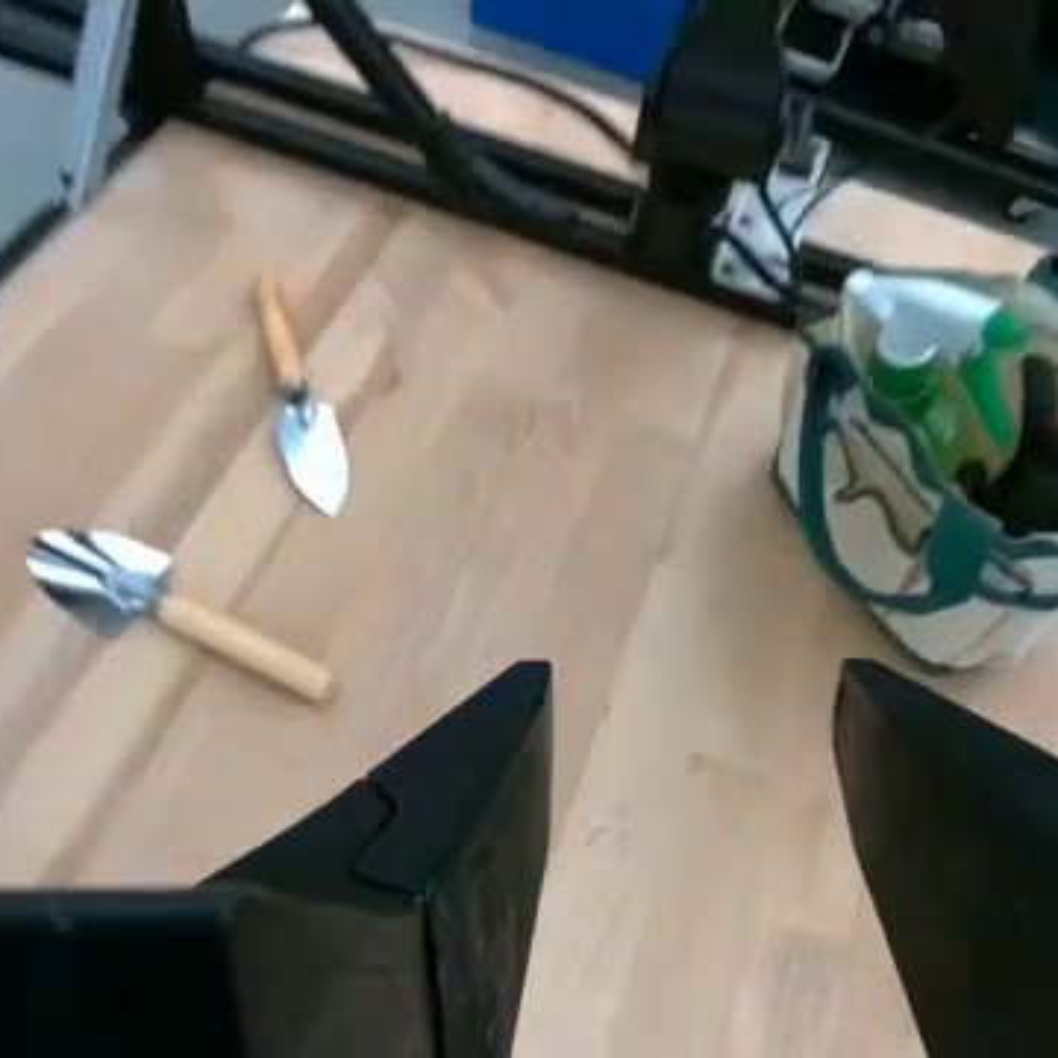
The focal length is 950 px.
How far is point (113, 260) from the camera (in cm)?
58.5
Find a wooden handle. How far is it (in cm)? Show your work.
Location: (195, 621)
Edge pixels: (158, 603), (329, 689)
Size in the image = sqrt((329 - 158)**2 + (689 - 603)**2) = 191 px
Physical size ~ 9.5 cm
Depth = focal length * physical size / size in the image = 950 * 9.5 / 191 = 47.3 cm
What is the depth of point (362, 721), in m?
0.453
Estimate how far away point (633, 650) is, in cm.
49.6
